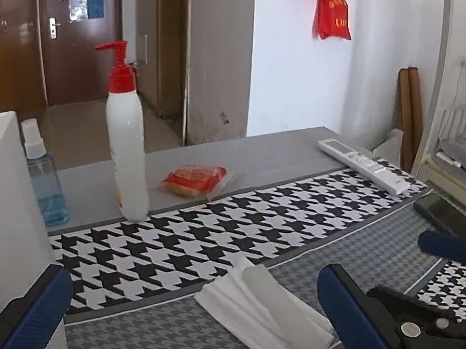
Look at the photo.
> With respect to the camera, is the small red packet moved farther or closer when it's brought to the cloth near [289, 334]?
closer
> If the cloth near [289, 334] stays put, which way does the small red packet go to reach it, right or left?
right
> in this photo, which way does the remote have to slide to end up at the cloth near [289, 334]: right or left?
left
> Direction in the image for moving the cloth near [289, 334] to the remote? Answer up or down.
up
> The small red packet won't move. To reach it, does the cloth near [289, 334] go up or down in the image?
up
